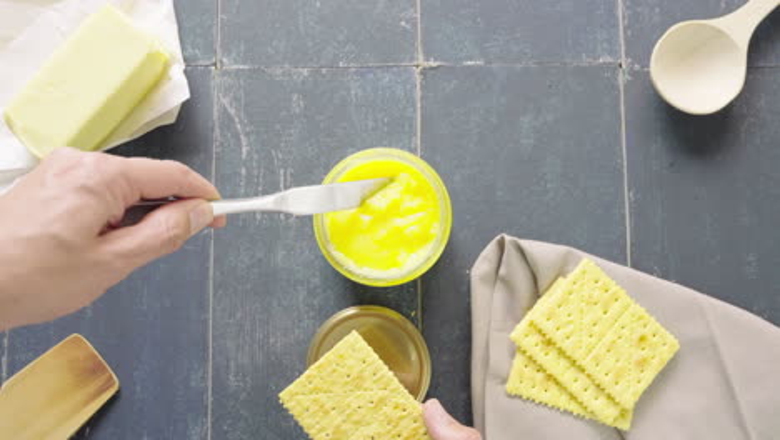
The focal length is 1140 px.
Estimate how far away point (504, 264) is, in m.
0.77
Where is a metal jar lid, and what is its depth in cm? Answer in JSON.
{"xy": [382, 342], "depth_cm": 79.3}
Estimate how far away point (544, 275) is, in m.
0.78
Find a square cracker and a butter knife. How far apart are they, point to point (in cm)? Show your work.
Square cracker: pixel (345, 372), depth ≈ 75.3 cm
Butter knife: pixel (280, 199), depth ≈ 69.3 cm
Difference across the image ≈ 11.9 cm
Depth difference = 75.3 − 69.3 = 6.0 cm
Straight-line distance = √(difference across the image² + depth difference²) = √(11.9² + 6.0²) = 13.3 cm
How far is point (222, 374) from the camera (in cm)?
80.1
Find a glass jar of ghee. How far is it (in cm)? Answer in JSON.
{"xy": [387, 220], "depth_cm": 75.2}
